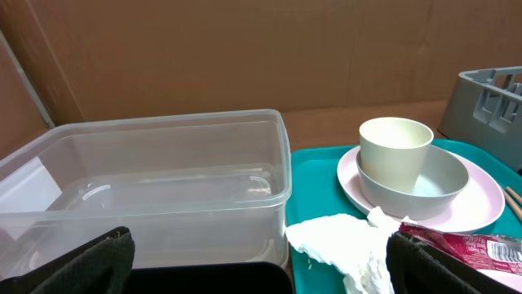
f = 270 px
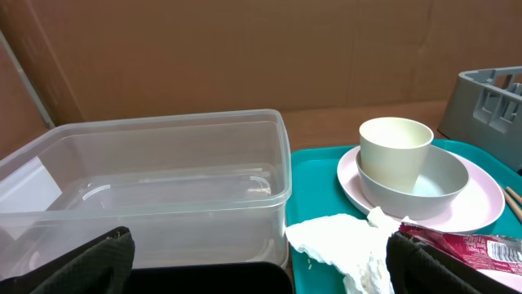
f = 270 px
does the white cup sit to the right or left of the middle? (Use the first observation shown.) Right.
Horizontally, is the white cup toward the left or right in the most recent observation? Right.
